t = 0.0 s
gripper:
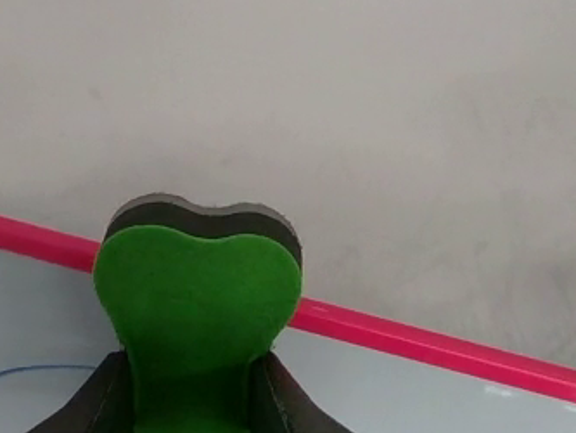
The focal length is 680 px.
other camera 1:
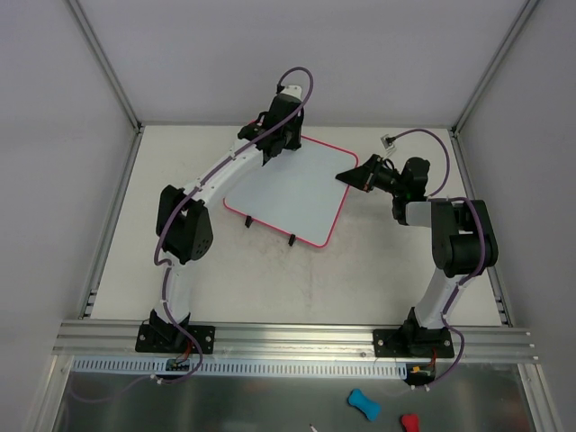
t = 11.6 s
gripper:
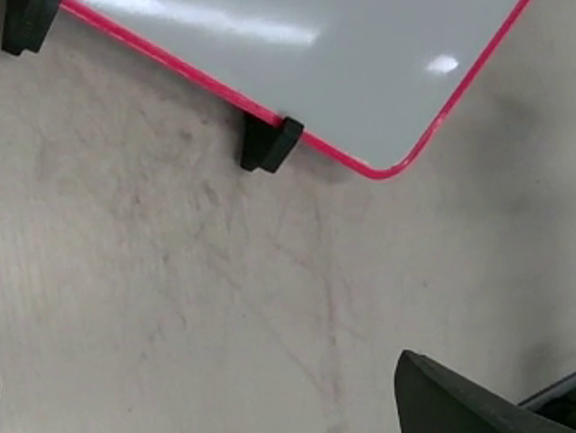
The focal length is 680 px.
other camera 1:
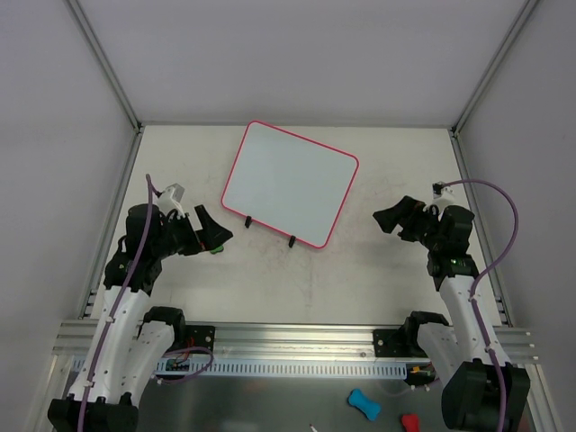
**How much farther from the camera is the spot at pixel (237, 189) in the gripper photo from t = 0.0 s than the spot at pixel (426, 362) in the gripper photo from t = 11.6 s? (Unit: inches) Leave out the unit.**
8.3

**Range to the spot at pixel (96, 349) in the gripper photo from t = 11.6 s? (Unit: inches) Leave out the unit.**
12.5

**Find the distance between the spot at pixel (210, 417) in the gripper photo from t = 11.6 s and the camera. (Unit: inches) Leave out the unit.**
14.3

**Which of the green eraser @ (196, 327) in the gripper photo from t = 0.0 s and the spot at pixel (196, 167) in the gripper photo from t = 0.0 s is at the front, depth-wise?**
green eraser @ (196, 327) in the gripper photo from t = 0.0 s

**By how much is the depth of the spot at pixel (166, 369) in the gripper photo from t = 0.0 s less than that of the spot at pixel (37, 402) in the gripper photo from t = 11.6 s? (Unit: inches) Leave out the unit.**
6.4

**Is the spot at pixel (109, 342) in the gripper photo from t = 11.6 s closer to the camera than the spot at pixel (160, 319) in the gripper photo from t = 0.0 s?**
nope

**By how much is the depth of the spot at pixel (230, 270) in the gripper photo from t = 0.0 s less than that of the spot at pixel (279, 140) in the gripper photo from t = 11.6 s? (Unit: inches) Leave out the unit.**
9.5

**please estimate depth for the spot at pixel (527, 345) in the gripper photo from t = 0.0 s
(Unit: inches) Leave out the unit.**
14.4

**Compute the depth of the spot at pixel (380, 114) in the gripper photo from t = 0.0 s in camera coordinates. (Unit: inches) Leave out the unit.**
14.8

